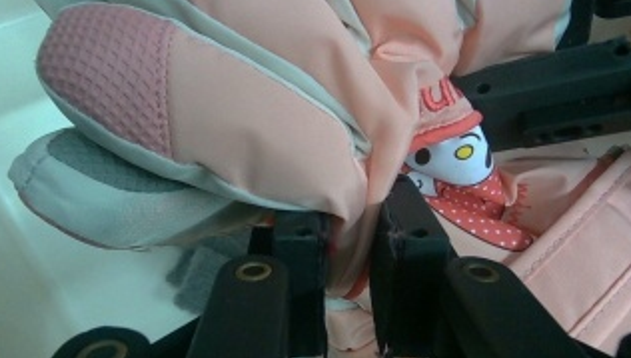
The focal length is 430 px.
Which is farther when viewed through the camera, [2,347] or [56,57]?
[2,347]

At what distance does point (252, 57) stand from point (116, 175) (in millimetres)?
34

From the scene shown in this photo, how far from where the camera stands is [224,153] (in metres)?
0.08

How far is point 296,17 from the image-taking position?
0.08m

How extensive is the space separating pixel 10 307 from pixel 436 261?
18.7 centimetres

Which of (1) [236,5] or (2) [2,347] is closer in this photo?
(1) [236,5]

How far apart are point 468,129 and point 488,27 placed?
0.070 feet

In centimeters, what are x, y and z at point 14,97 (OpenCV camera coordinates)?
(-14.1, -3.9, 19.9)

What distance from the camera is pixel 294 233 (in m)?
0.08

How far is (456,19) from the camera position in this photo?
0.09 metres

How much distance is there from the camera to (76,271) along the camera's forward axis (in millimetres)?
187

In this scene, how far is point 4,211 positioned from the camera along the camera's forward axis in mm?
184

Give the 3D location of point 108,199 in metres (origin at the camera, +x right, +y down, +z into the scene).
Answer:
(-0.038, 0.004, 0.079)

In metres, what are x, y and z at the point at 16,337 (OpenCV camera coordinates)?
(-0.125, 0.066, 0.175)

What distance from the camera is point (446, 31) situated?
3.42 inches

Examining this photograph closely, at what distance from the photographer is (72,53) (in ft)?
0.23

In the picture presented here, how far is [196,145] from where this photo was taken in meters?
0.08

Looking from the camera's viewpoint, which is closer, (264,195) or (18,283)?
(264,195)

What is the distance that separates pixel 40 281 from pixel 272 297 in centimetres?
16.7

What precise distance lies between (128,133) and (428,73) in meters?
0.06
